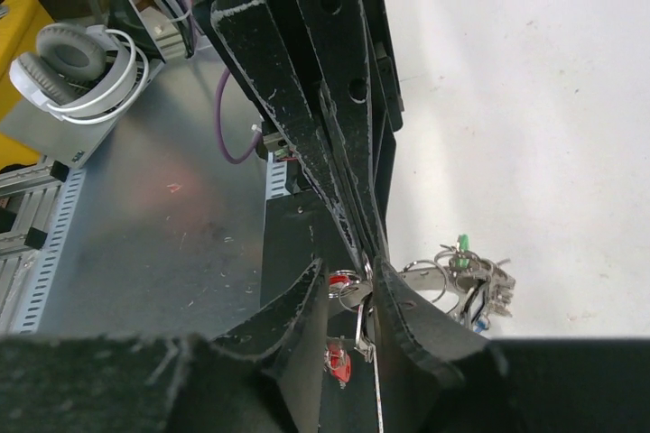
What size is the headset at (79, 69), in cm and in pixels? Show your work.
Actual size: about 20.5 cm
Edge pixels: (38, 32), (125, 110)
Size in pixels = sqrt((125 - 38)^2 + (110 - 32)^2) = 117 px
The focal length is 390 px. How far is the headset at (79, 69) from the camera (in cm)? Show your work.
Distance = focal length * actual size / size in pixels = 390 * 20.5 / 117 = 68.3 cm
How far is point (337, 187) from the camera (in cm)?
16.1
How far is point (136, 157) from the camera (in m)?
0.61
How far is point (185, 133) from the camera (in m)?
0.61
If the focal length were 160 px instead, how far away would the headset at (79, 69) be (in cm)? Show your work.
Distance = focal length * actual size / size in pixels = 160 * 20.5 / 117 = 28.0 cm
